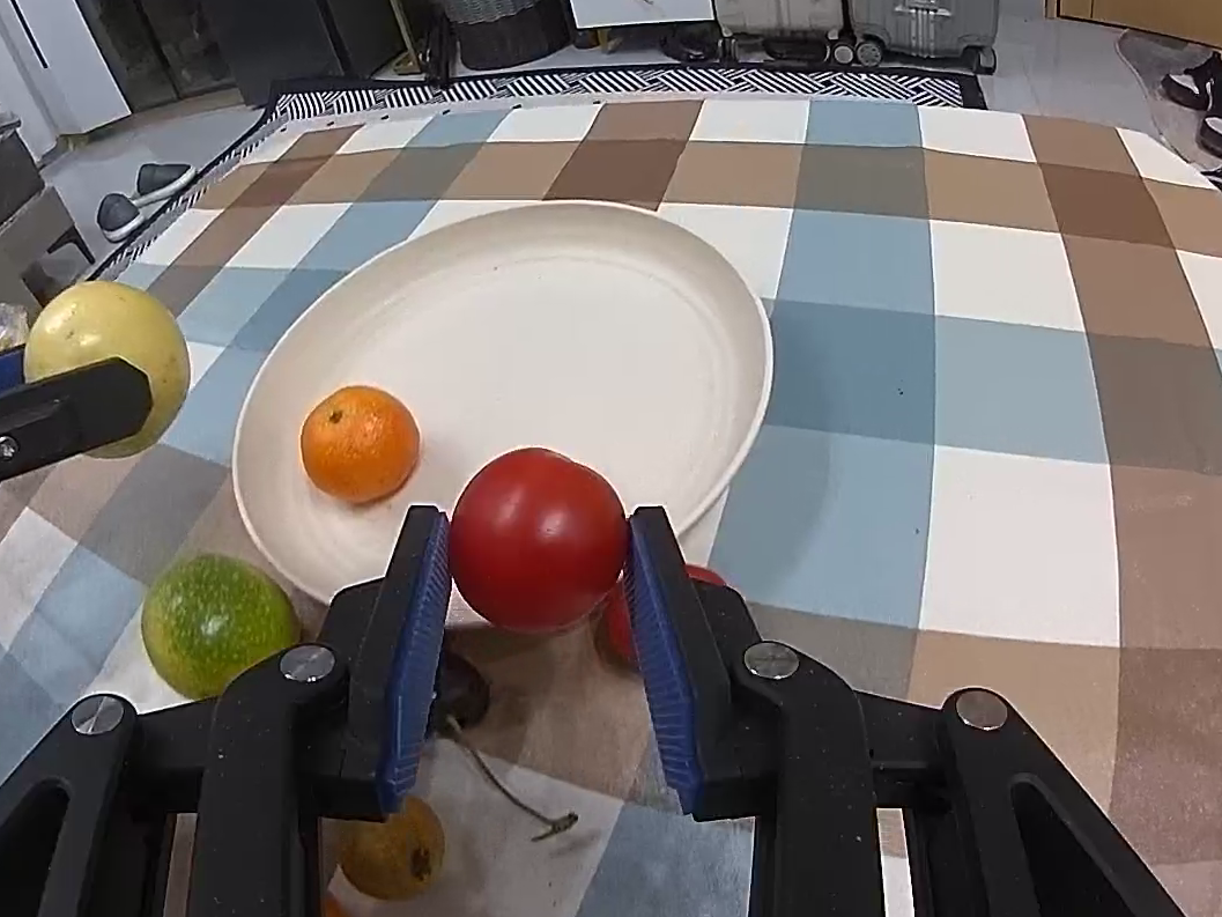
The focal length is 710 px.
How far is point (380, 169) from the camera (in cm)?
49.9
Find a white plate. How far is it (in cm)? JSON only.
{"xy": [617, 297], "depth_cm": 31.8}
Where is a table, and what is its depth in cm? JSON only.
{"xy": [1022, 367], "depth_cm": 23.7}
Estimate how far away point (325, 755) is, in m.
0.07
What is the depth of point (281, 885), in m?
0.04
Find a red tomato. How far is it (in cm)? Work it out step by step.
Position in the image: (539, 537)
Endpoints: (495, 625), (576, 463)
Apparent size = √((576 - 495)² + (625 - 463)²) = 181 px
Physical size ≈ 3.3 cm
Distance = focal length · physical size / apparent size = 710 · 3.3 / 181 = 12.9 cm
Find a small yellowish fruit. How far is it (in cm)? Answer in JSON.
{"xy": [394, 849], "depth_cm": 15.1}
